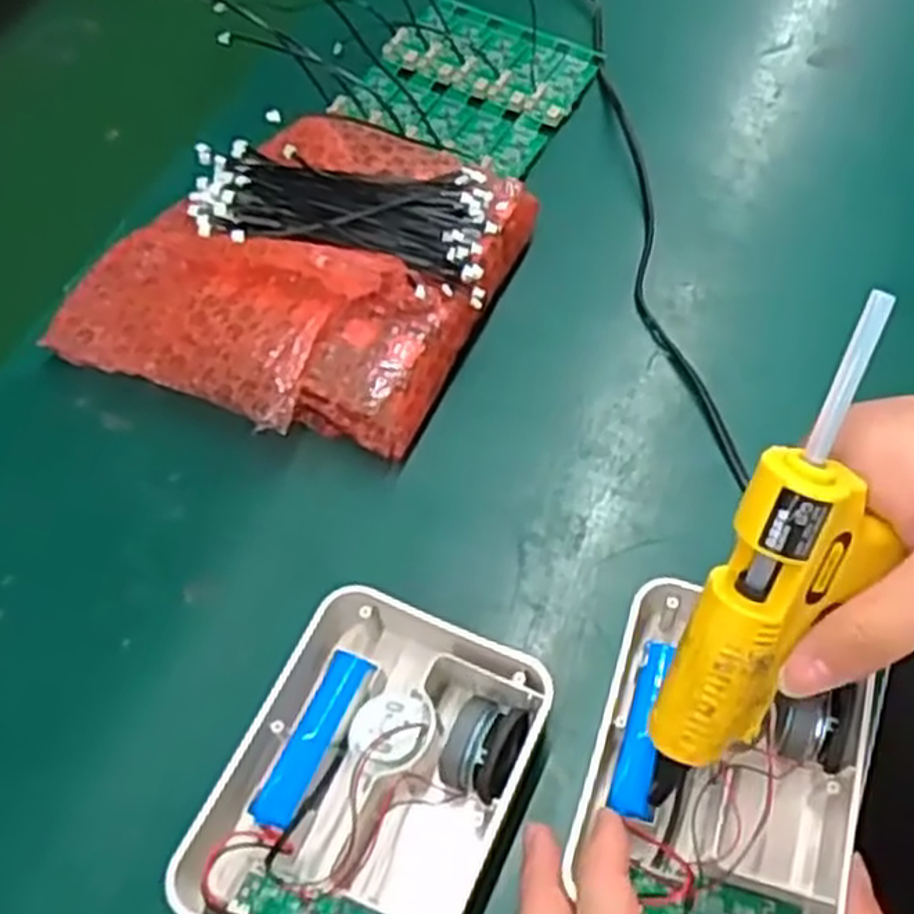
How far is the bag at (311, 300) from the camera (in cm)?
49.8
